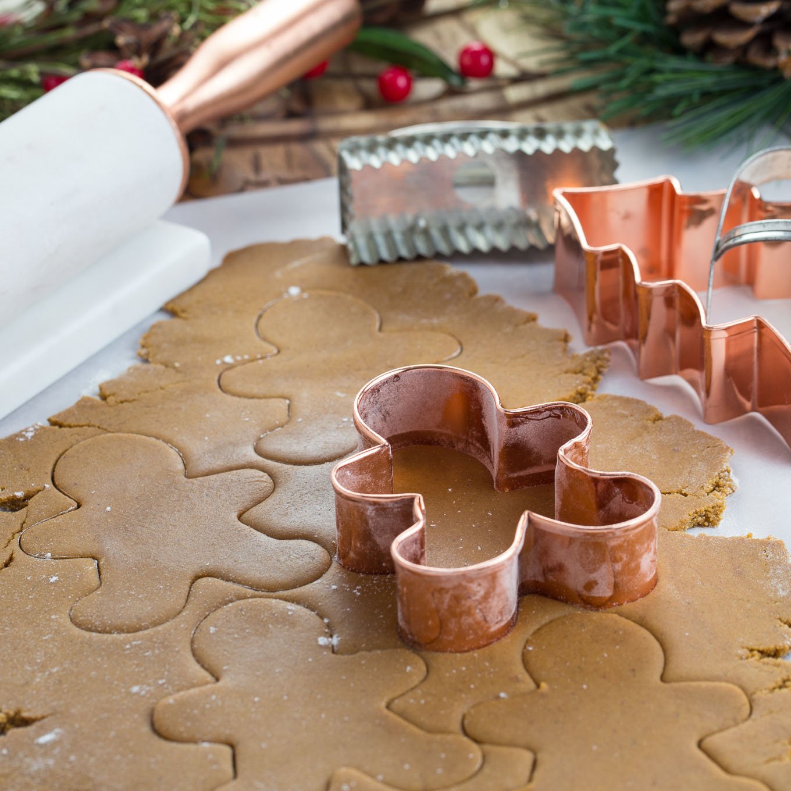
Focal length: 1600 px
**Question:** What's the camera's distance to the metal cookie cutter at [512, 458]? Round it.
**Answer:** 42 centimetres

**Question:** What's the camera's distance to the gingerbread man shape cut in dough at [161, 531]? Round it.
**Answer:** 41 centimetres

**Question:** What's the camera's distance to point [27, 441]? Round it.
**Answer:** 45 centimetres

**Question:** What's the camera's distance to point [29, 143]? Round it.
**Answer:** 47 centimetres

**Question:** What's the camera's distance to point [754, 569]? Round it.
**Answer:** 40 centimetres

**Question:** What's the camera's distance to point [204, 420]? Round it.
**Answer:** 45 centimetres

